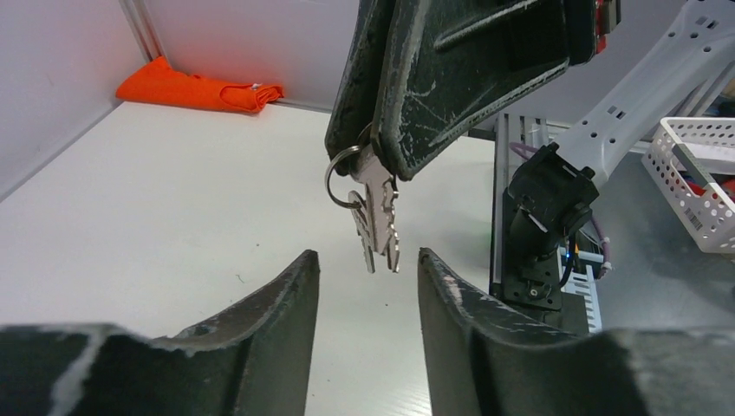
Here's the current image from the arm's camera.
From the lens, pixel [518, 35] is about 118 mm away.
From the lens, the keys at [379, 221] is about 106 mm away.
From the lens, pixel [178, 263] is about 483 mm away.
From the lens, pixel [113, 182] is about 577 mm away.
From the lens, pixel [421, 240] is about 516 mm away.
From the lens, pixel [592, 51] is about 118 mm away.
